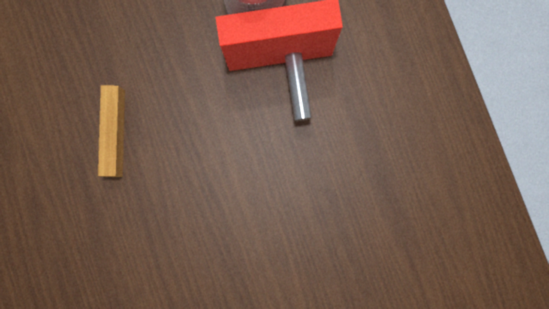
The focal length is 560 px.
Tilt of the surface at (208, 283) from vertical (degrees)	90°
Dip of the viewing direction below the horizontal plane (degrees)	85°
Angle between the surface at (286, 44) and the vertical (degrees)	0°
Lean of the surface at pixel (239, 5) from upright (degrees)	0°
